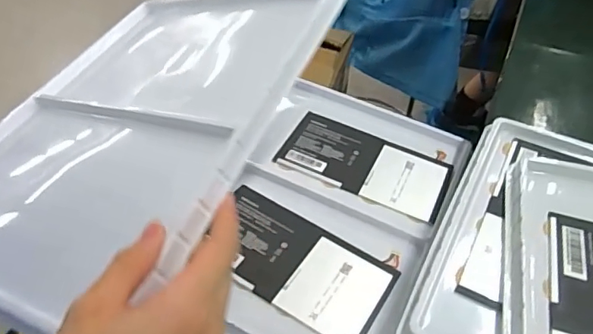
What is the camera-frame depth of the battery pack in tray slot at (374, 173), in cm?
54.3
